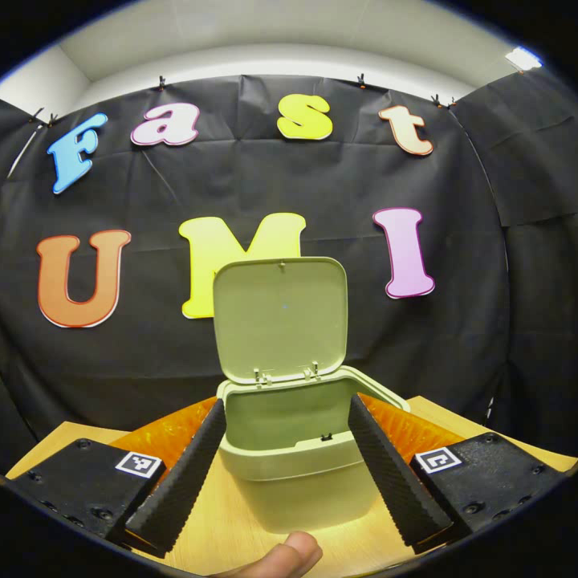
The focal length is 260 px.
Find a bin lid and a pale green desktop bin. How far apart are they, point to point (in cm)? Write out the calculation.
Bin lid: at (279, 295), depth ~ 33.0 cm
Pale green desktop bin: at (290, 386), depth ~ 32.5 cm
Gap in the image plane ~ 13.9 cm
Depth gap = 33.0 - 32.5 = 0.5 cm
Straight-line distance = sqrt(gap in the image plane**2 + depth gap**2) = sqrt(13.9**2 + 0.5**2) = 13.9 cm
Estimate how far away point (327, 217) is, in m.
0.69
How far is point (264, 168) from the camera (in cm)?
65.5
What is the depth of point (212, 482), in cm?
33.2
